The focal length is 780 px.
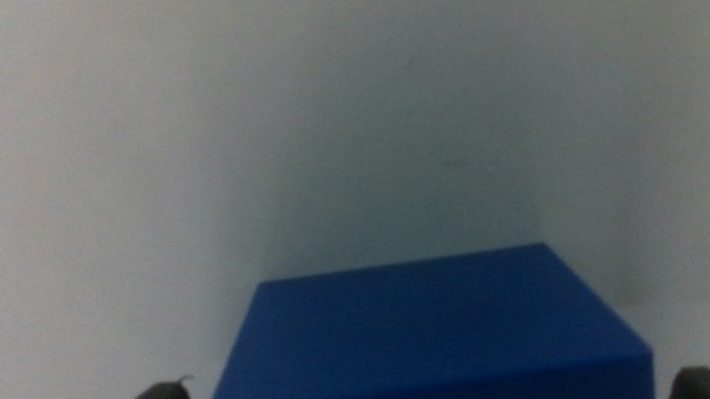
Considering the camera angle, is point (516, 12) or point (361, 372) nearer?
point (361, 372)

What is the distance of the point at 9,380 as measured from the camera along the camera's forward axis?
141 mm

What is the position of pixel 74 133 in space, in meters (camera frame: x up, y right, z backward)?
(0.011, -0.046, -0.134)

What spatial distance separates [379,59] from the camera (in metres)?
0.133

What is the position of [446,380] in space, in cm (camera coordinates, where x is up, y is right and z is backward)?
(-2.3, 1.1, -9.7)

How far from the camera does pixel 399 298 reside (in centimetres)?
12.6

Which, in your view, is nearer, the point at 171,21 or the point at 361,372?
the point at 361,372

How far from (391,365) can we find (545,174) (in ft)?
0.172

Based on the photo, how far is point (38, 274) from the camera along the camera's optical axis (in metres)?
0.138

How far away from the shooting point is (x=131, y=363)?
141 millimetres

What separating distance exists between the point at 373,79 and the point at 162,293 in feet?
0.172

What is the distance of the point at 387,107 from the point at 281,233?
0.094ft

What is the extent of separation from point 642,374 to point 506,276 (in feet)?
0.114

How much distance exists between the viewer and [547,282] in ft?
0.412

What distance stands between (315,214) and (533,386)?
54mm

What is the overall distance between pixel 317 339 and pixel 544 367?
0.114 feet

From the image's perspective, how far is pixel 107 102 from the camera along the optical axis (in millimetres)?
133

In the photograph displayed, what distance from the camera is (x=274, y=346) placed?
0.376ft

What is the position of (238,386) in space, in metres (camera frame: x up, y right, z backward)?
(-0.025, -0.015, -0.103)

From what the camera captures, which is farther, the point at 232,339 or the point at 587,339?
the point at 232,339

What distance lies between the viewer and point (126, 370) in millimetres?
141
